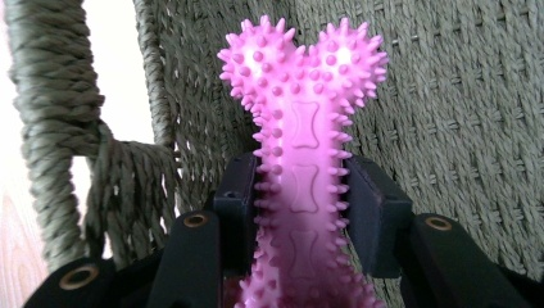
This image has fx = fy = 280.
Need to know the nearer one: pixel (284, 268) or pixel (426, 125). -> pixel (284, 268)
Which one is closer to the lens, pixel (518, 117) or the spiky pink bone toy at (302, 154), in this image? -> spiky pink bone toy at (302, 154)
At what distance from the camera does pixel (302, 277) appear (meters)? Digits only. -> 0.075
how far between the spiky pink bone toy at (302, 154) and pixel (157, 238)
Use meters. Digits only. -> 0.045
